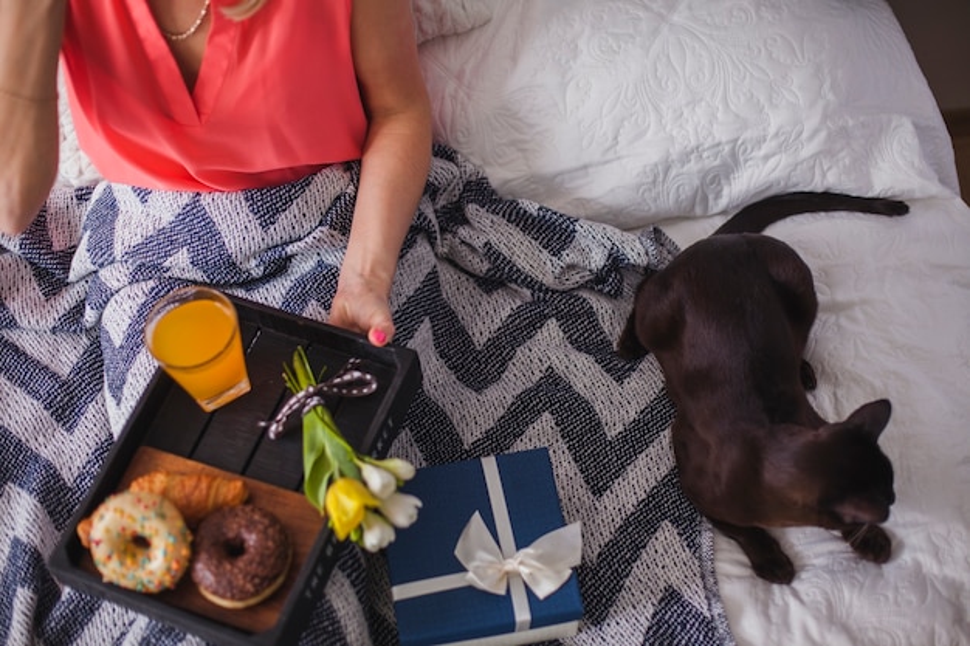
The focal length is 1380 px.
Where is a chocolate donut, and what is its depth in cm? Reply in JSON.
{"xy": [240, 556], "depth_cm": 108.4}
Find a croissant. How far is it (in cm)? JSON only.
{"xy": [185, 494], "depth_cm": 111.9}
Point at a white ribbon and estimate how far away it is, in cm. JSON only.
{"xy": [505, 558], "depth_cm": 131.4}
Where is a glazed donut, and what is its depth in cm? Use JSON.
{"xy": [140, 541], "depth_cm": 110.2}
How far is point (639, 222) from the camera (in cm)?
162.9
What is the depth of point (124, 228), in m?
1.403
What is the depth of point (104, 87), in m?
1.267
